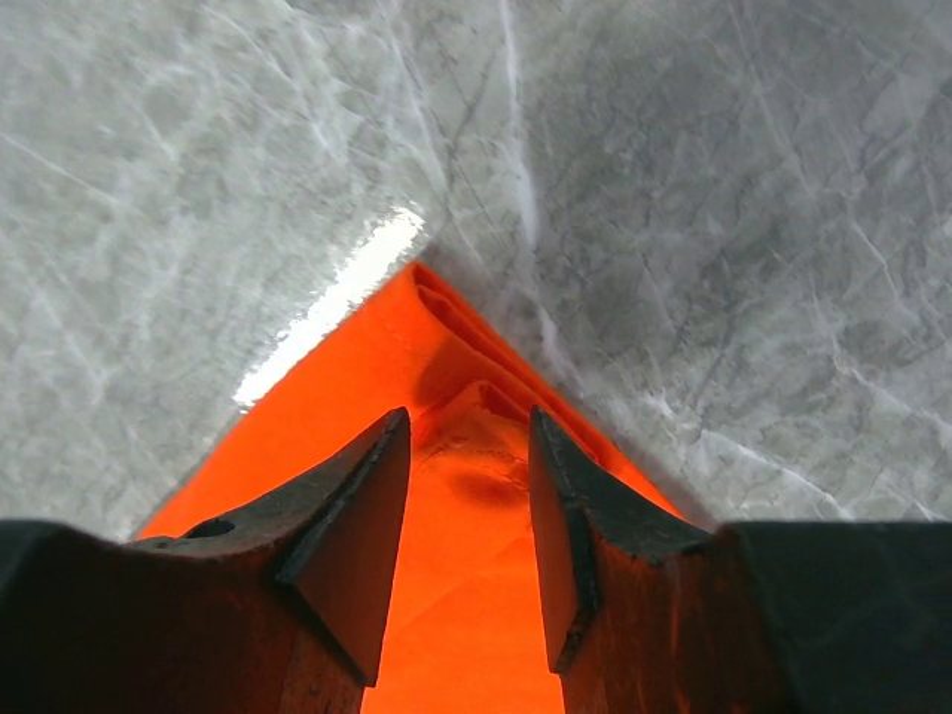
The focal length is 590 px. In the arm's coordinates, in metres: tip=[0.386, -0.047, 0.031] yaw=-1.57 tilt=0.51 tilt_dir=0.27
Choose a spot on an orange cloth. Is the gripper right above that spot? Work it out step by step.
Orange cloth: at (464, 646)
Spot straight below the gripper: (473, 410)
Gap right in the image: about -0.006 m
Gap up in the image: about -0.098 m
Image right, in the arm's axes = (cos(yaw), sin(yaw)) = (cos(-1.57), sin(-1.57)) = (0.001, -1.000)
Image up, in the arm's axes = (-sin(yaw), cos(yaw)) = (1.000, 0.001)
Move = gap right * image right + gap up * image up = -0.006 * (0.001, -1.000) + (-0.098) * (1.000, 0.001) = (-0.098, 0.006) m
New position = tip + move = (0.386, -0.047) + (-0.098, 0.006) = (0.288, -0.041) m
Distance to move = sqrt((-0.098)^2 + 0.006^2) = 0.098 m
Lined up (within 0.02 m)? 0.098 >= 0.02, so no
